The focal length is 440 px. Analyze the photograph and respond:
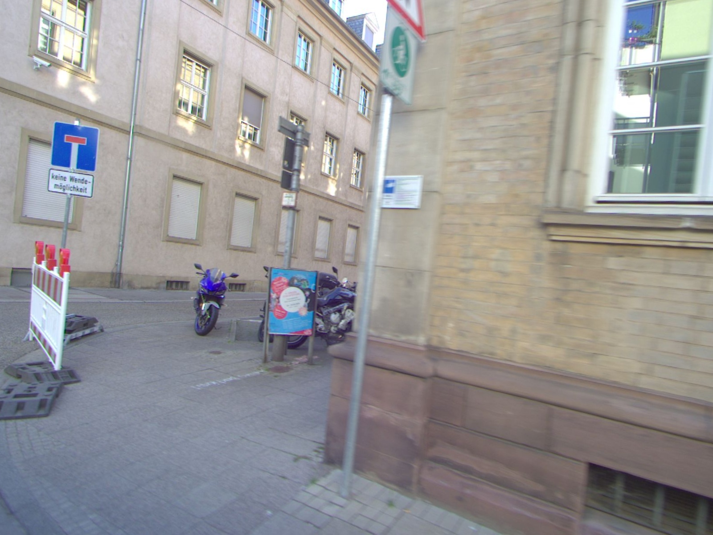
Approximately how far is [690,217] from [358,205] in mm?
23901

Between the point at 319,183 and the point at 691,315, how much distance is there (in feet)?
68.9

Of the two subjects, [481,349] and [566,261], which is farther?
[481,349]

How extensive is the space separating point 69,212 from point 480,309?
13.6 m

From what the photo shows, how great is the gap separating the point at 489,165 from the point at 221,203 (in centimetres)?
1551

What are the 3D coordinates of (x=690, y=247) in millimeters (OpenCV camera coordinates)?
(1669, -97, 2229)

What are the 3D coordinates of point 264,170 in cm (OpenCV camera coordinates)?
(-397, -399, 1894)

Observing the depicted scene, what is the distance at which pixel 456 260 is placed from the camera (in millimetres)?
2861

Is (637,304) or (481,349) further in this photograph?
(481,349)

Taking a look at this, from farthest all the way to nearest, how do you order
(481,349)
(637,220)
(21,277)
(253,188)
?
(253,188)
(21,277)
(481,349)
(637,220)

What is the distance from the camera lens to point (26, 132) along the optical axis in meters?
11.5

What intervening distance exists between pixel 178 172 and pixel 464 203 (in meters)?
14.4

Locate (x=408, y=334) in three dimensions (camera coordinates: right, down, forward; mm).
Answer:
(344, 428, 2911)

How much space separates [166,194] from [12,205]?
14.4ft

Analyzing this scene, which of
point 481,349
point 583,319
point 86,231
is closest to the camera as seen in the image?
point 583,319

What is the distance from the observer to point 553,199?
8.44ft

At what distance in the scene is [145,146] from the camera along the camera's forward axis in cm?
1408

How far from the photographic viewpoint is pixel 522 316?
2624 millimetres

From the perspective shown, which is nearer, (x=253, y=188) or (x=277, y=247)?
(x=253, y=188)

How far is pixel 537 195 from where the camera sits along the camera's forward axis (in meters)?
2.61

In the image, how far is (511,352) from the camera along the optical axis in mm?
2648

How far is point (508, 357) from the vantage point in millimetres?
2648

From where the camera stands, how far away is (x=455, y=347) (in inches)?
111
